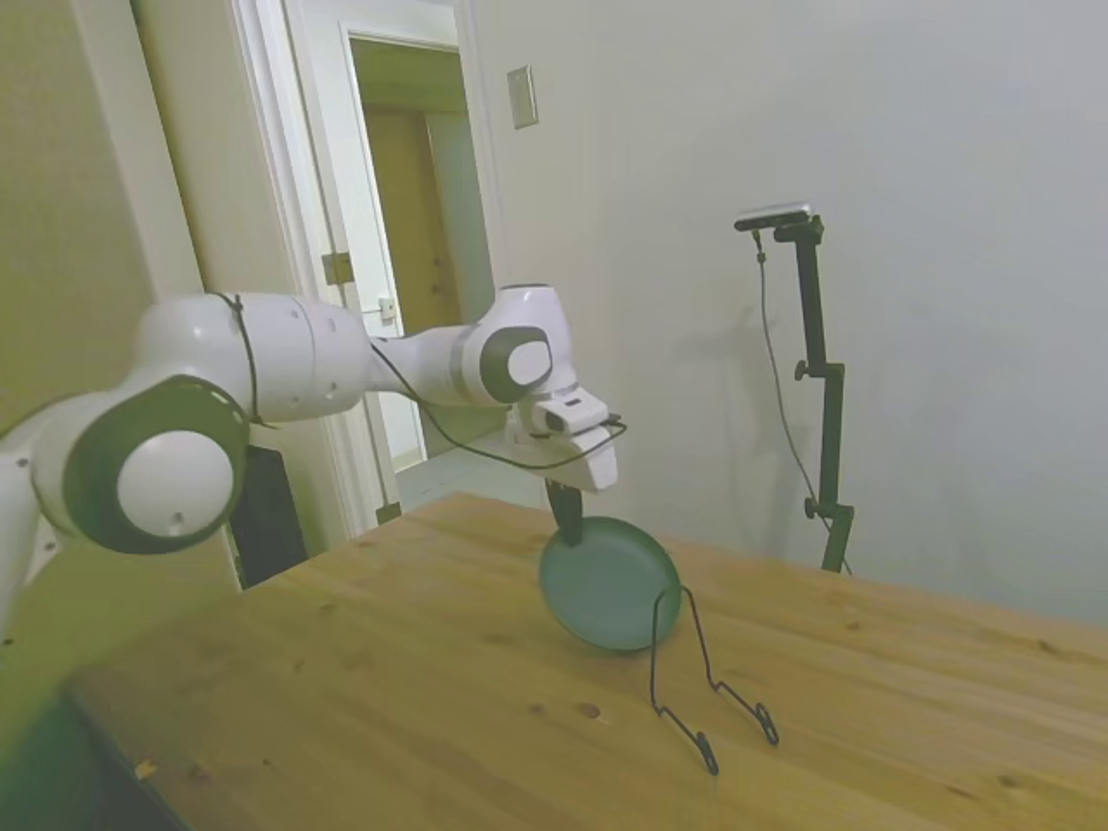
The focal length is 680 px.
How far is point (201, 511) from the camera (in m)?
0.441
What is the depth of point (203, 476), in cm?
43.9
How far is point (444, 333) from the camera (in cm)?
79.9
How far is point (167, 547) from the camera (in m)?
0.437
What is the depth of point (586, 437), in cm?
81.0
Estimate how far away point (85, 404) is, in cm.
47.5
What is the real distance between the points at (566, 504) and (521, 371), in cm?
22.0
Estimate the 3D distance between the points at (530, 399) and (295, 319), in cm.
34.1
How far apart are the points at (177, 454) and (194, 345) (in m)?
0.104
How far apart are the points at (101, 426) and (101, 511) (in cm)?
5.6
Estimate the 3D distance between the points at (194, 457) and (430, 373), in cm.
37.4
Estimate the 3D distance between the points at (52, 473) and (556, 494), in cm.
57.6
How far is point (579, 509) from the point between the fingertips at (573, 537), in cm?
4.7
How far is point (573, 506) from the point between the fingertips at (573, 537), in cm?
5.5
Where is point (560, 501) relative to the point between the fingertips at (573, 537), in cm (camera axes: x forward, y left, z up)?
-1.8, 1.9, 5.2
